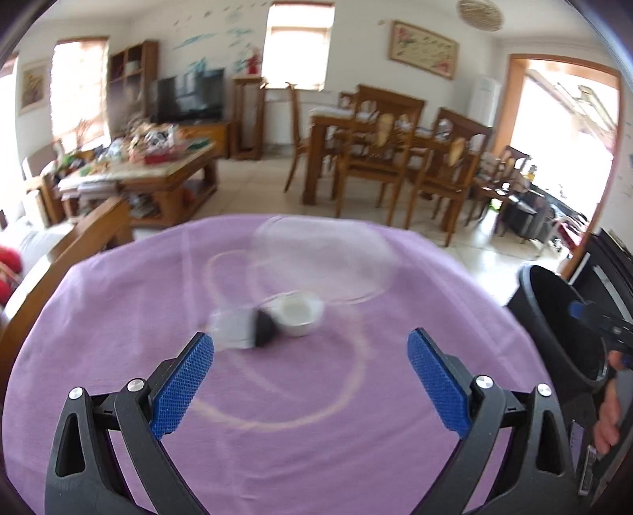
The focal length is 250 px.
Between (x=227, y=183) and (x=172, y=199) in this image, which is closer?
(x=172, y=199)

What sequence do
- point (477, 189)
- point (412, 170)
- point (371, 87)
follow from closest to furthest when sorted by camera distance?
1. point (371, 87)
2. point (412, 170)
3. point (477, 189)

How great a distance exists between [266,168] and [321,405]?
9.286 ft

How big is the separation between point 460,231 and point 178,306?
2.519 metres

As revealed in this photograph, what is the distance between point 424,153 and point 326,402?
5.568 feet

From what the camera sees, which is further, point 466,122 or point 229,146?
point 229,146

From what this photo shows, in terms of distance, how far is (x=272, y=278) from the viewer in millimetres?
239

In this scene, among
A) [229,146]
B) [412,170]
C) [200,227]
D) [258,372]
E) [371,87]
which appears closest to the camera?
[258,372]

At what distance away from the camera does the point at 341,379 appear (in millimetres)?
163

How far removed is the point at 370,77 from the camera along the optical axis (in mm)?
2642

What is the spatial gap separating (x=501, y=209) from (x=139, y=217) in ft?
11.401

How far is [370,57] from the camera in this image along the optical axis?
2455 millimetres

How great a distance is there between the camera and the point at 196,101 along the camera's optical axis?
253.8 centimetres

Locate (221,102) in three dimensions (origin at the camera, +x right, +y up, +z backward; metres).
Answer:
(-1.217, 2.035, -2.578)

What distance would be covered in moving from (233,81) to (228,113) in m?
0.474

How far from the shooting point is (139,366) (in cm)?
14.2

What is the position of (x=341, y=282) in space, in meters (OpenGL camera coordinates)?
(0.025, -0.025, -0.244)

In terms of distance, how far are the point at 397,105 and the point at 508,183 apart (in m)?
1.948

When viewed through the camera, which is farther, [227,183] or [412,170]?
[227,183]

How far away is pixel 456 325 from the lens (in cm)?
20.9

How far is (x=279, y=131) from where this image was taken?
119.71 inches

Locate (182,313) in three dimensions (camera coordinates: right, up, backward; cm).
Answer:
(-11.8, -4.9, -19.1)

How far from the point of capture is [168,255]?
0.245 metres
